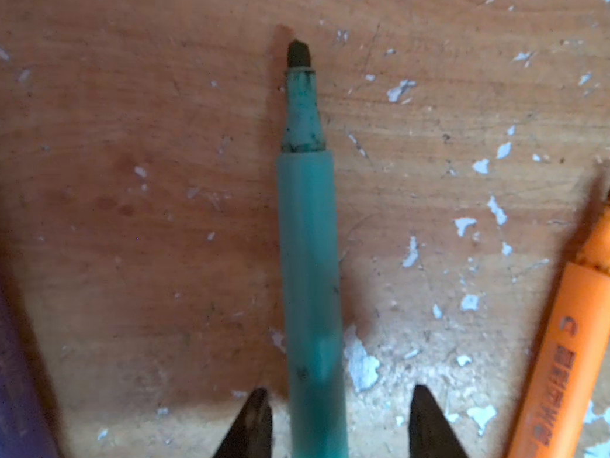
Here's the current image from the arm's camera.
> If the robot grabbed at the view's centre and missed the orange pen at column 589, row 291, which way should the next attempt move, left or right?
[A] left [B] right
B
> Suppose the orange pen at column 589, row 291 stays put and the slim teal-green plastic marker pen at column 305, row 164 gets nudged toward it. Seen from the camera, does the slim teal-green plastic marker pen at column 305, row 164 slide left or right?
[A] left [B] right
B
